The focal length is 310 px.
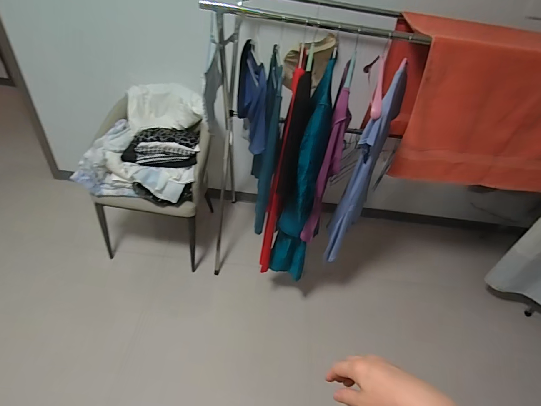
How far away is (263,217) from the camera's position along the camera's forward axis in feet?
4.207

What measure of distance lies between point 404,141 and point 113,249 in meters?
1.606

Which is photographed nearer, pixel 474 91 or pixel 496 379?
pixel 474 91

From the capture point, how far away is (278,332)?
1.668 m

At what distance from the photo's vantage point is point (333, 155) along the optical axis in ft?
3.448

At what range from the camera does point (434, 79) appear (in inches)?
42.91

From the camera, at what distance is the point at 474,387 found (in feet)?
6.024

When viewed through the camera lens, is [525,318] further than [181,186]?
Yes

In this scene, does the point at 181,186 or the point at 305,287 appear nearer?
the point at 181,186

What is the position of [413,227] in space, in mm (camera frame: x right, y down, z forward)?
(865, 150, 1890)

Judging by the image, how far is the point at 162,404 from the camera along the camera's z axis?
1.452 meters

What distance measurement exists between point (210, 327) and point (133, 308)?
412 mm

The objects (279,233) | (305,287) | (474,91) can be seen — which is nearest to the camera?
(474,91)

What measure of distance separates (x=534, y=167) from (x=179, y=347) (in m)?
1.769

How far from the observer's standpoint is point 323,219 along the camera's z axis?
1550mm

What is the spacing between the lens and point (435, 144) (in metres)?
1.212

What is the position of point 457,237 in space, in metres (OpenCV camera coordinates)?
(1.093, 0.204, 1.834)

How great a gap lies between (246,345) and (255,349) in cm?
5.5

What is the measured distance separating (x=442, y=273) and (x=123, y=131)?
77.53 inches

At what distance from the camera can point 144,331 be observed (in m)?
1.497

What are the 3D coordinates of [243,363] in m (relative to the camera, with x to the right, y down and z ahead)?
(-0.142, 0.838, 1.633)

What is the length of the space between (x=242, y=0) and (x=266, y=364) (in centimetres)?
169.6

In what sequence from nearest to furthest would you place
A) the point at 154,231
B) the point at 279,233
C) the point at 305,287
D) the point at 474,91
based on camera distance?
the point at 474,91 → the point at 279,233 → the point at 305,287 → the point at 154,231
